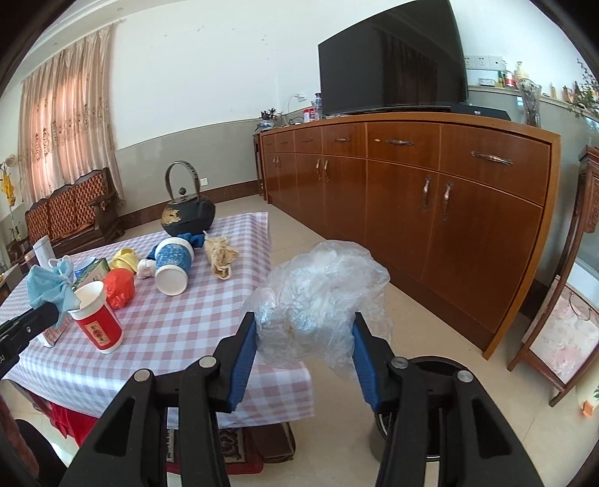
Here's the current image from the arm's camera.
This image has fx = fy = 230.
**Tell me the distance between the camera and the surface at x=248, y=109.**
around 2.31m

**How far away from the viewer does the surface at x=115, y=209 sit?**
around 2.00m

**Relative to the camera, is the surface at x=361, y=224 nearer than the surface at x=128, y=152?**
yes

